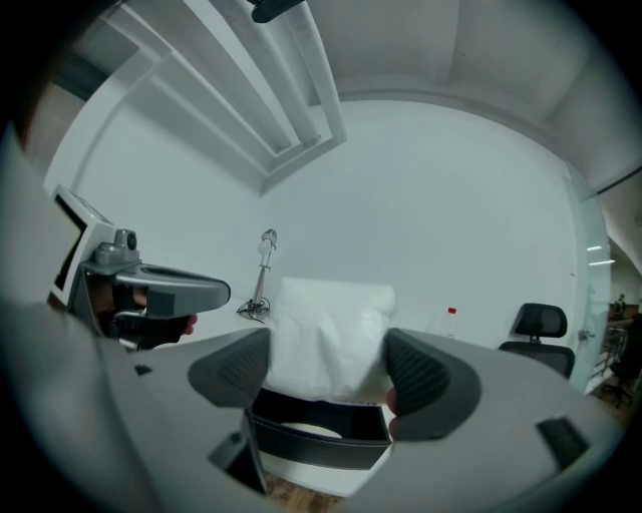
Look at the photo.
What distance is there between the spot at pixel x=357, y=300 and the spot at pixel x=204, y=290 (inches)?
5.0

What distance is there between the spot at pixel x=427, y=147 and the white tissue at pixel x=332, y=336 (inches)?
42.8

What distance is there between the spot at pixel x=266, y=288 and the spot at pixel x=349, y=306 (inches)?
33.2

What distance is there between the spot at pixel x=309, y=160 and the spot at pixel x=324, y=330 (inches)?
41.8

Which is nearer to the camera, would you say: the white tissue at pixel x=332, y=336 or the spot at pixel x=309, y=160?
white tissue at pixel x=332, y=336

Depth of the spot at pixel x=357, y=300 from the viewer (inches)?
3.7

